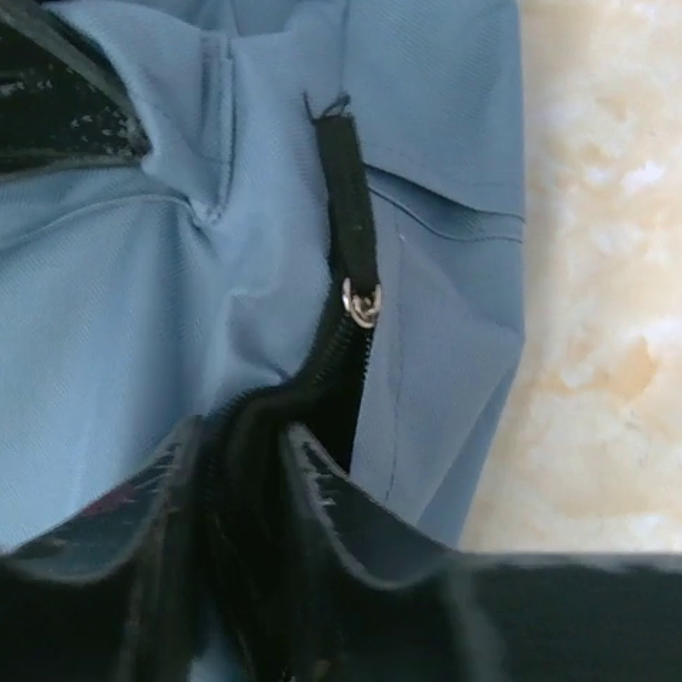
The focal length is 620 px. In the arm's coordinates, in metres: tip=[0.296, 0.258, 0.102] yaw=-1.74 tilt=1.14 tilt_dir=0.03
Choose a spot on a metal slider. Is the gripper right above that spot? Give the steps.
Metal slider: pixel (361, 301)
Going straight down, the gripper lands at: (242, 429)
Error right in the image ≈ 0.031 m
Error up in the image ≈ 0.028 m
Image right, in the arm's axes = (cos(yaw), sin(yaw)) = (cos(-1.74), sin(-1.74)) = (-0.168, -0.986)
Image up, in the arm's axes = (-sin(yaw), cos(yaw)) = (0.986, -0.168)
Move = error right · image right + error up · image up = 0.031 · (-0.168, -0.986) + 0.028 · (0.986, -0.168) = (0.022, -0.035) m
Target = tip + move = (0.296, 0.258) + (0.022, -0.035) = (0.318, 0.223) m
Length of the move = √(0.022² + (-0.035)²) = 0.041 m
Lined up (within 0.02 m)? 0.041 ≥ 0.02, so no
